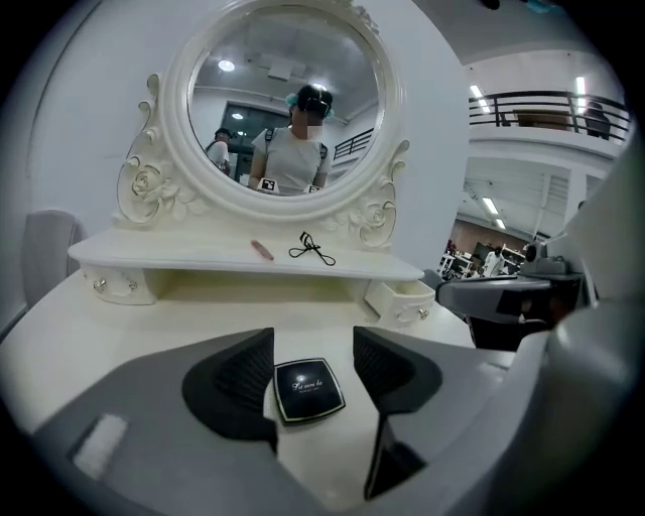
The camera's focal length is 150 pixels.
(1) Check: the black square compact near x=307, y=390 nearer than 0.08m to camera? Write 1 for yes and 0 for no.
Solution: 0
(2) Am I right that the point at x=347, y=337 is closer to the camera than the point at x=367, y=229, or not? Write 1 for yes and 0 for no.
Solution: 1
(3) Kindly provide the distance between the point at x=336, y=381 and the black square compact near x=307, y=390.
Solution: 0.034m
